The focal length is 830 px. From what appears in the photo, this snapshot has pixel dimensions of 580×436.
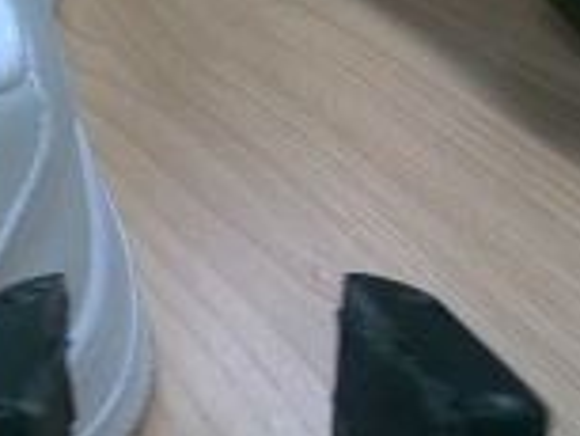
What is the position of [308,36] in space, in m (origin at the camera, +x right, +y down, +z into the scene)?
(0.004, -0.049, 0.235)

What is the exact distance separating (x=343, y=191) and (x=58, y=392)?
127 mm

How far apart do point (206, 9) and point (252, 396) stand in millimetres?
125

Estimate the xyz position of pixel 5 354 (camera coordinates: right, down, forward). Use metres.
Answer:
(-0.029, 0.014, 0.079)

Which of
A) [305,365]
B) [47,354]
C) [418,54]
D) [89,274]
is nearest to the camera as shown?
[47,354]

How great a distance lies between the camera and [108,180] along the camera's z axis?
8.21 inches

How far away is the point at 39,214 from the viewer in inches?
4.84

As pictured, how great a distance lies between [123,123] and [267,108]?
0.038 meters

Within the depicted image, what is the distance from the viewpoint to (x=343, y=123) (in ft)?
0.703

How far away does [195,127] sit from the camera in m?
0.218

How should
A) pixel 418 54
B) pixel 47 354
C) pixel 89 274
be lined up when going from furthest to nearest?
pixel 418 54 → pixel 89 274 → pixel 47 354

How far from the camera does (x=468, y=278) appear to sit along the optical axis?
18.4 centimetres

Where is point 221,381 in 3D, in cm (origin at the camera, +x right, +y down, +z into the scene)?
(-1.5, 3.4, 17.2)

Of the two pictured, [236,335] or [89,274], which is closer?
[89,274]

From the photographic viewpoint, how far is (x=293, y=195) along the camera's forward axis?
201 millimetres

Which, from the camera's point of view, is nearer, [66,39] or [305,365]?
[305,365]

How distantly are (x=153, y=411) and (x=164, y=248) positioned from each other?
4.2 cm

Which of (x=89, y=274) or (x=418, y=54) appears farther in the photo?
(x=418, y=54)

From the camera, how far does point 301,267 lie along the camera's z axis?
188 mm

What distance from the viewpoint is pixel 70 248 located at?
0.134 metres

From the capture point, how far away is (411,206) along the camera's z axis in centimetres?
19.6

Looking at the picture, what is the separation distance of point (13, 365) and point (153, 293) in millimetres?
109

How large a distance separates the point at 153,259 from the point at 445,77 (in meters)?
0.087
